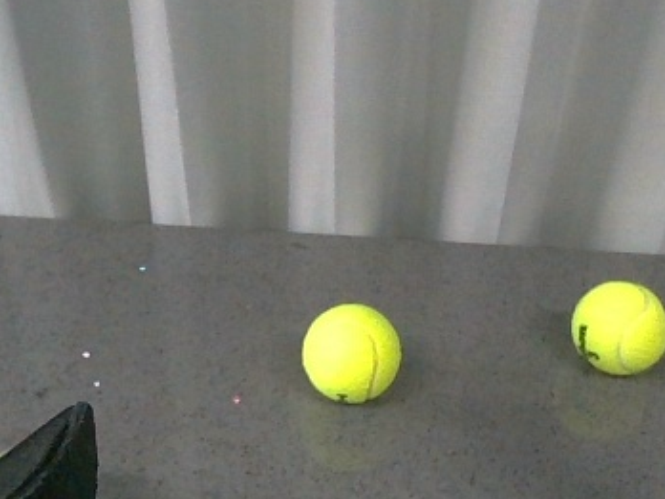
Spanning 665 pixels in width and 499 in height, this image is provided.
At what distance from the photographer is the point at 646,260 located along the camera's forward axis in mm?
737

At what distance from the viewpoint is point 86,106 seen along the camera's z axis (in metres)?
0.72

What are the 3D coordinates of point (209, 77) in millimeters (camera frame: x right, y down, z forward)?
(-110, -153, 686)

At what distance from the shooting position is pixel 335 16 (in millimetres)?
639

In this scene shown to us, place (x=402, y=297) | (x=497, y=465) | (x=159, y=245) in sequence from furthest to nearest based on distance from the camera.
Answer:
(x=159, y=245)
(x=402, y=297)
(x=497, y=465)

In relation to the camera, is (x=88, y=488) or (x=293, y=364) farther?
(x=293, y=364)

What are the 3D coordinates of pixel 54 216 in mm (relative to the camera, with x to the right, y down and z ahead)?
(-276, -32, 757)

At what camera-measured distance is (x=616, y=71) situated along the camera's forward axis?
0.69 metres

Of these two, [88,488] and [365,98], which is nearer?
[88,488]

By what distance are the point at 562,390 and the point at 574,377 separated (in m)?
0.02

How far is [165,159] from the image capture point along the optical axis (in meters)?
0.71

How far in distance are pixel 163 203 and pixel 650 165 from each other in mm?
463

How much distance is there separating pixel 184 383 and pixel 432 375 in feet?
0.60

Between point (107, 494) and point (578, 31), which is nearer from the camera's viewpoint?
point (107, 494)

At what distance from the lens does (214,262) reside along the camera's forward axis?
69.3 cm

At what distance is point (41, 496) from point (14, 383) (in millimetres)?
494

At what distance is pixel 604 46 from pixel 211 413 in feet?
1.51

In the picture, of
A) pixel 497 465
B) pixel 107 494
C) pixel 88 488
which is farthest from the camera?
pixel 497 465

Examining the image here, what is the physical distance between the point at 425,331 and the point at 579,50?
285 mm

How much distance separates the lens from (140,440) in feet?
1.60

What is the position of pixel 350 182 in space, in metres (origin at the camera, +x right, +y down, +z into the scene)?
(0.017, -0.063, 0.725)

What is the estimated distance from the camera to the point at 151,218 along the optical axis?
0.76 metres

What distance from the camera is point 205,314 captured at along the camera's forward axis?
0.62 meters
